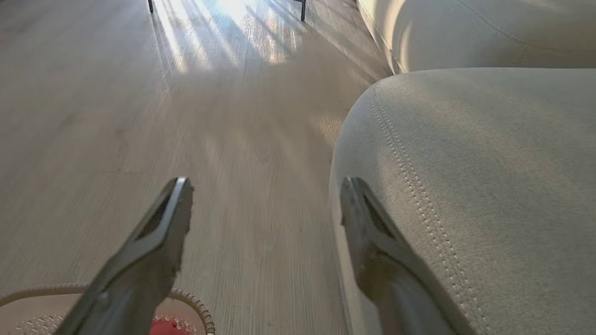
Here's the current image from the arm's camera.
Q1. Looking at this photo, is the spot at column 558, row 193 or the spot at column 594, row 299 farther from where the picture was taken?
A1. The spot at column 558, row 193

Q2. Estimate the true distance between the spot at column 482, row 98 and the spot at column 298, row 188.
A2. Roughly 46.1 cm

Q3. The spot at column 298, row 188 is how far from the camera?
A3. Roughly 80.9 cm

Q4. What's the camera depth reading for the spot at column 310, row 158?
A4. Roughly 88.2 cm

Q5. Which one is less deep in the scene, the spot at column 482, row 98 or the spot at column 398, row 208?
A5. The spot at column 398, row 208

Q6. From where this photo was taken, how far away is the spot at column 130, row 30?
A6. Roughly 147.4 cm

